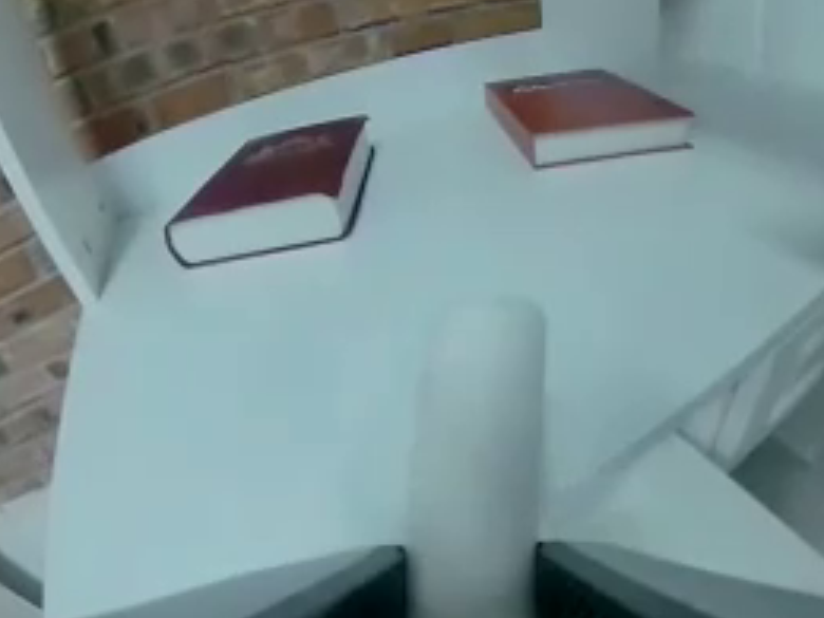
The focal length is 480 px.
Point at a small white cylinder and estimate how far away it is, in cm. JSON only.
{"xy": [480, 435], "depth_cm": 11.5}
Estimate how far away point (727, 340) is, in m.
0.23
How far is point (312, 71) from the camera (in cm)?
63.7
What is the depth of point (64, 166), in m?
0.39
